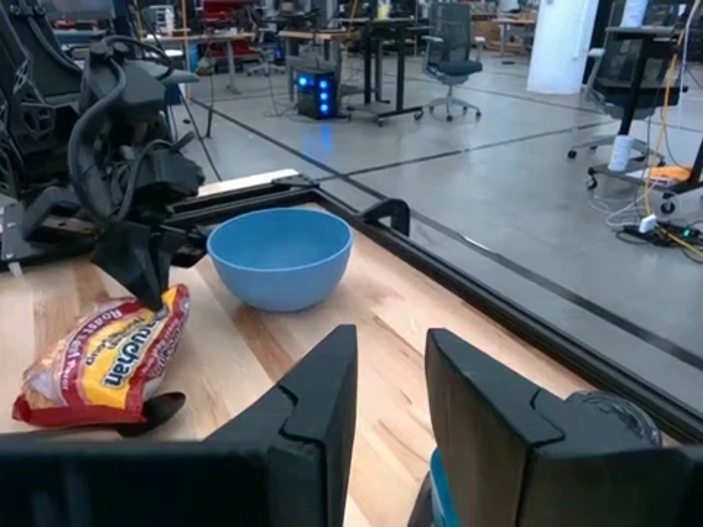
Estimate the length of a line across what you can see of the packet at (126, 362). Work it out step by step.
Real size ≈ 8.5 cm
Opposite edges: (65, 336), (162, 378)
Apparent size = √((162 − 65)² + (378 − 336)²) = 106 px
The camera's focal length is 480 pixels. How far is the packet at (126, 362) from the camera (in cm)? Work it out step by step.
Distance from the camera = focal length × real size ÷ apparent size = 480 × 8.5 ÷ 106 = 38.5 cm
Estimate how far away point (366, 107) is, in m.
5.275
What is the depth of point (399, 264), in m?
0.591
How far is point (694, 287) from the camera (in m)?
2.205
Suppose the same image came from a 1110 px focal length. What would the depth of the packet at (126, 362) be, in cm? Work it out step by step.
Distance from the camera = focal length × real size ÷ apparent size = 1110 × 8.5 ÷ 106 = 89.0 cm
